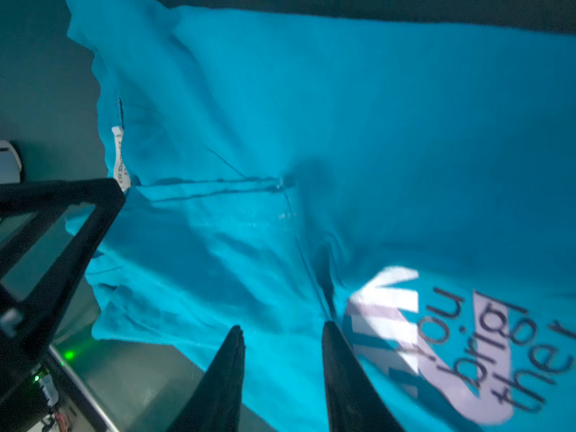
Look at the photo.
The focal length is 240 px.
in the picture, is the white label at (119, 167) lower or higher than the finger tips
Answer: higher
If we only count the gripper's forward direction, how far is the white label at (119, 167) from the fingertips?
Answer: about 10.8 cm
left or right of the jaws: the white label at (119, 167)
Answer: left
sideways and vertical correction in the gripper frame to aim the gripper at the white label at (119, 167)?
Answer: left: 11.4 cm / up: 3.0 cm
